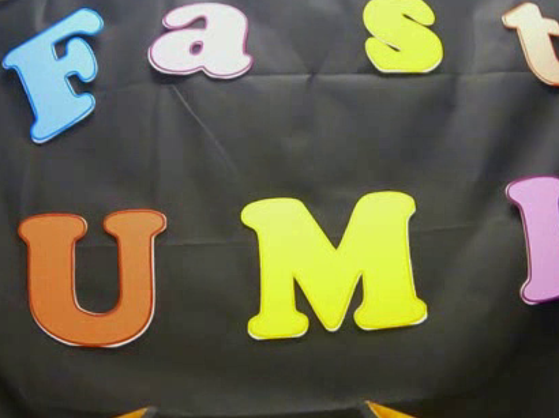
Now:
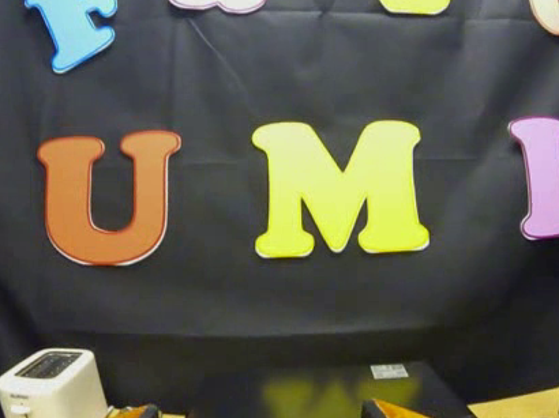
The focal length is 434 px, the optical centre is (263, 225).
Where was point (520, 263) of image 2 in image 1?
[519, 327]
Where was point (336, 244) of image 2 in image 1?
[331, 323]
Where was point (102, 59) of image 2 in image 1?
[83, 128]
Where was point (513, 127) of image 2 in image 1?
[510, 190]
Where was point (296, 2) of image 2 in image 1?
[284, 64]
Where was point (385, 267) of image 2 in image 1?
[381, 343]
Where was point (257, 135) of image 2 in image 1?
[246, 213]
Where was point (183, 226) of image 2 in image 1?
[172, 308]
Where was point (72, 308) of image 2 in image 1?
[62, 388]
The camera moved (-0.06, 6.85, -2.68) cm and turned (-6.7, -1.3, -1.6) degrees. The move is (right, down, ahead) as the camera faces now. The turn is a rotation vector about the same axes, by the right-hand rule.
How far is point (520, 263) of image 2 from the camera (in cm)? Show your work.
Match in image 1: (519, 327)
Lens distortion: too large to triangulate
Estimated depth ≈ 73.3 cm
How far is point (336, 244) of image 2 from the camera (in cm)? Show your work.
Match in image 1: (331, 323)
Lens distortion: too large to triangulate
Estimated depth ≈ 76.1 cm
